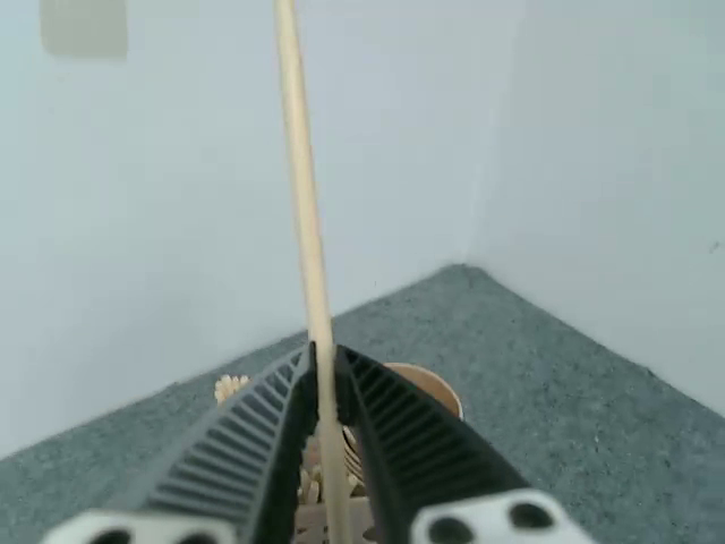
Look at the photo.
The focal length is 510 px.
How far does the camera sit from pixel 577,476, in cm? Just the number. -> 52.0
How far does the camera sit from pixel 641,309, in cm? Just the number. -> 65.1
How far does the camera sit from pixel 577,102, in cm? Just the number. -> 63.0
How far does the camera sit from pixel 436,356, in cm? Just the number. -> 65.5
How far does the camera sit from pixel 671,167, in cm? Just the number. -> 57.4
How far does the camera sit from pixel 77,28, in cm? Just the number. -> 35.1
